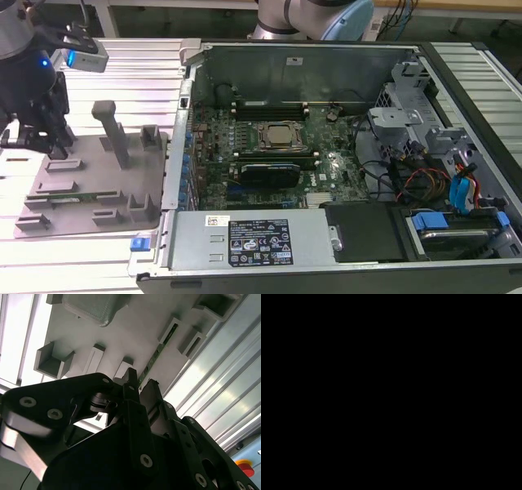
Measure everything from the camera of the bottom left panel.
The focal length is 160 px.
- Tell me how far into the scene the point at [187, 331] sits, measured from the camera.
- 9 in
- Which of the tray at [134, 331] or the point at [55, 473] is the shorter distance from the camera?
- the point at [55, 473]
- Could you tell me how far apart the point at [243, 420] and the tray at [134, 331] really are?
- 11 in
